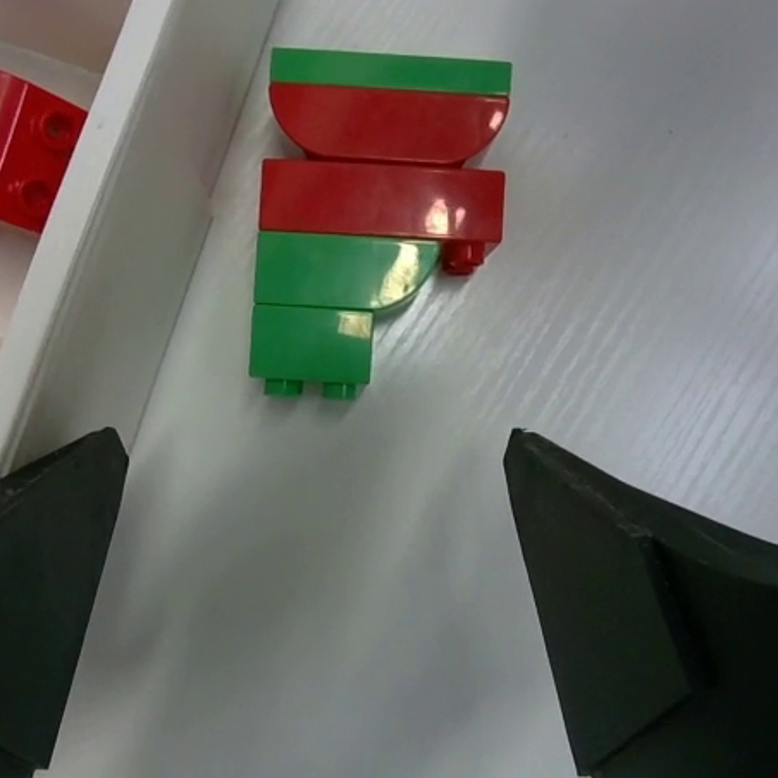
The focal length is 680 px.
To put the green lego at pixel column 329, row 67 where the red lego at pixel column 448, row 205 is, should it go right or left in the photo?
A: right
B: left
A
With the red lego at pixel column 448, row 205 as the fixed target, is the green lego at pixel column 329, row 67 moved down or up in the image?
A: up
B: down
B
